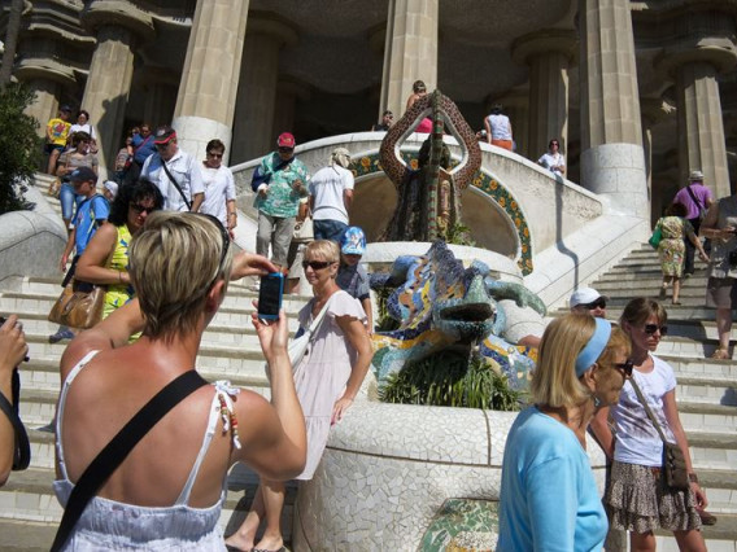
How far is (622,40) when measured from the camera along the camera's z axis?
14.2 metres

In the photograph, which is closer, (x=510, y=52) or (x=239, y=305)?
(x=239, y=305)

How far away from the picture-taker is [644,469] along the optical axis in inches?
116

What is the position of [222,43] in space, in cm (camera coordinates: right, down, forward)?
(-314, -502, 1380)

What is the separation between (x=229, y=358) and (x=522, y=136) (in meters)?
18.4

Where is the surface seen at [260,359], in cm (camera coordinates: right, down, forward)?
(-91, 70, 539)

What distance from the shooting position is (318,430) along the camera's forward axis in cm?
303

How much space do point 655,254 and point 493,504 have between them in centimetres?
928

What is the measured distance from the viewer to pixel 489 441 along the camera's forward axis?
2.81m

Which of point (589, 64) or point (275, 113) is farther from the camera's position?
point (275, 113)

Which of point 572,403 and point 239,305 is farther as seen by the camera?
point 239,305

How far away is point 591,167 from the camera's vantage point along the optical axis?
13.9 meters

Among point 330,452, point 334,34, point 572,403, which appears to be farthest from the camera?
point 334,34

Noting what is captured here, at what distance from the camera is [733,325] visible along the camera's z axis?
6813 mm

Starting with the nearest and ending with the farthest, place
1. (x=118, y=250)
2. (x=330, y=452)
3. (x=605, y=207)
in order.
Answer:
(x=330, y=452), (x=118, y=250), (x=605, y=207)

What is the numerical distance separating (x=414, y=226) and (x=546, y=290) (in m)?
3.74

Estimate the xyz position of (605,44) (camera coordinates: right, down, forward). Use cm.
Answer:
(524, -513, 1427)

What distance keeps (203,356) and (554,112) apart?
1633cm

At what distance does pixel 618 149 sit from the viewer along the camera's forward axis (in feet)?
44.5

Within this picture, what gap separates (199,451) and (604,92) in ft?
47.7

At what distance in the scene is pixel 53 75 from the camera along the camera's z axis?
2279cm

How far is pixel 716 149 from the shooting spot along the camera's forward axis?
18194 millimetres

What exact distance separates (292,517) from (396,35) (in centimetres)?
1175
